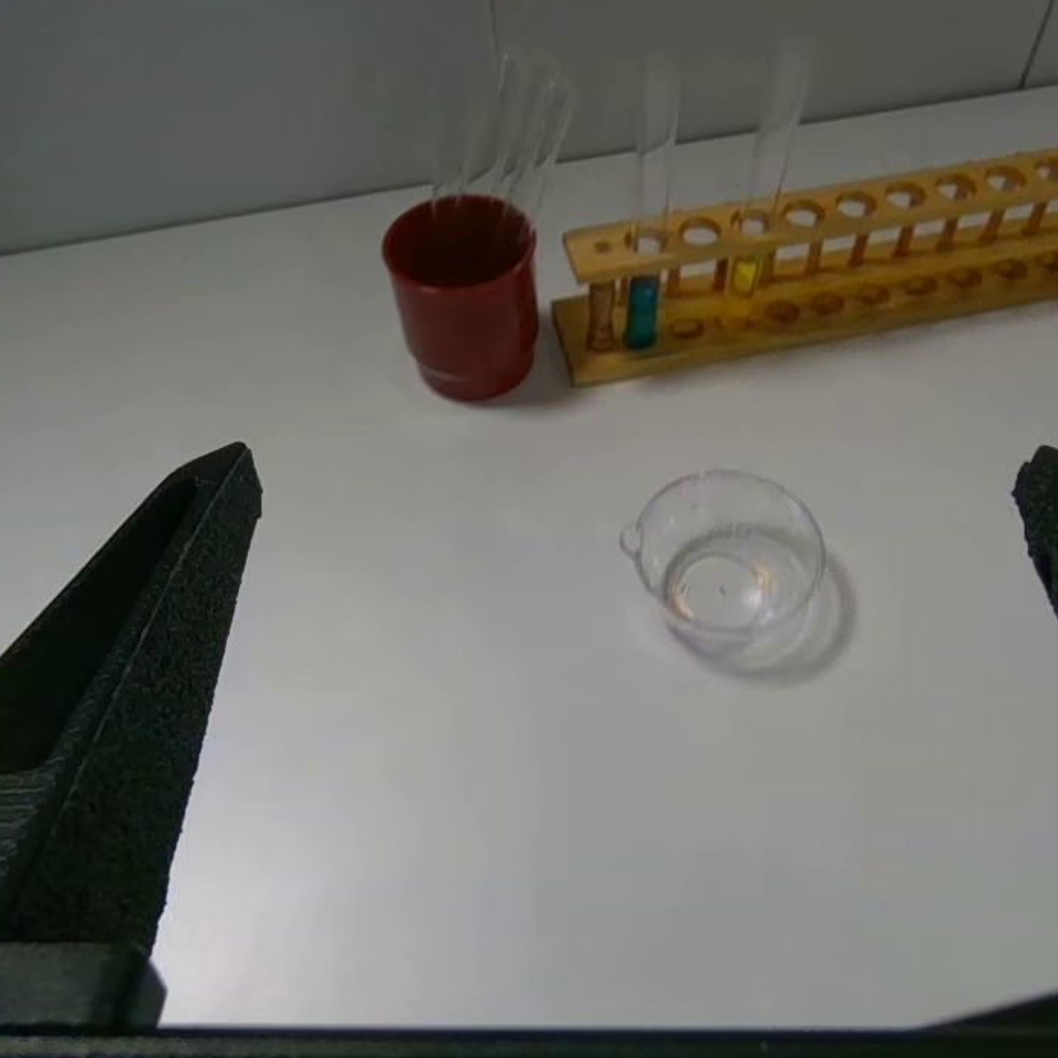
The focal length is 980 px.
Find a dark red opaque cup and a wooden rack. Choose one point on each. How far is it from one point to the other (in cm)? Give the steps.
Dark red opaque cup: at (456, 247), depth: about 54.8 cm
Wooden rack: at (1051, 227), depth: about 59.8 cm
Offset in the image plane: about 36.0 cm
Depth offset = 59.8 - 54.8 = 5.0 cm
Straight-line distance = sqrt(offset in the image plane^2 + depth offset^2) = sqrt(36.0^2 + 5.0^2) = 36.3 cm
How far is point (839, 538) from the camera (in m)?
0.493
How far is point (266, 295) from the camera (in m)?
0.616
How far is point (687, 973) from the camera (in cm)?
37.8
